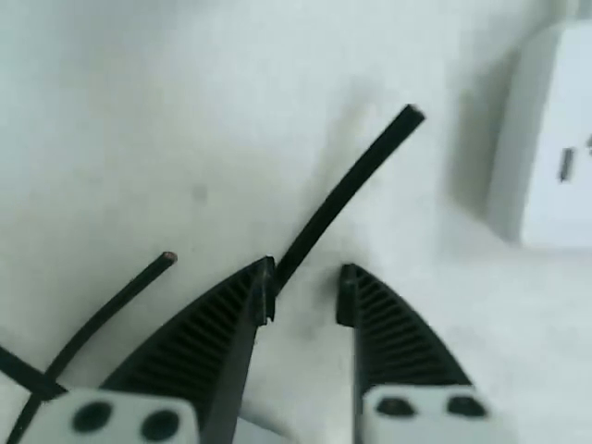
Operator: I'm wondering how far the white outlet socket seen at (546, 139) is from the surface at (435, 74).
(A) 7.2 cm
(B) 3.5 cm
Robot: (B)
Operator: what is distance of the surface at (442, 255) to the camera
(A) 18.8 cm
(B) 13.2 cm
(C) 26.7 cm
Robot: (B)
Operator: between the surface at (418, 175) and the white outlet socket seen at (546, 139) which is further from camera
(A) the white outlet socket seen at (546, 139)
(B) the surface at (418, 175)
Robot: (B)
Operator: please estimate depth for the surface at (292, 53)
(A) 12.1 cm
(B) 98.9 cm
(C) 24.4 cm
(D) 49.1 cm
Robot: (A)
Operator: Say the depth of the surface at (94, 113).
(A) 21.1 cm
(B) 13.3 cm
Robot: (B)
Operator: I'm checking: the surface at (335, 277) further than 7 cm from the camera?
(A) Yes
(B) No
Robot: (A)
